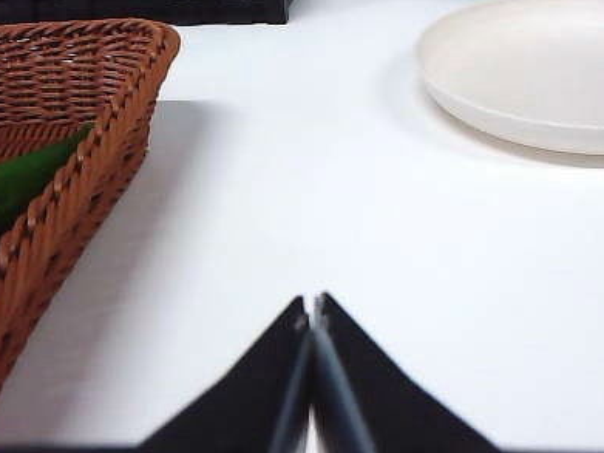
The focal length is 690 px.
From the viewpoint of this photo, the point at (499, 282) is 0.29 m away.
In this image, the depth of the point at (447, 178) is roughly 0.36 m.
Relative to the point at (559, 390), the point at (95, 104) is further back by 0.16 m.
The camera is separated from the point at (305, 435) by 0.12 m.
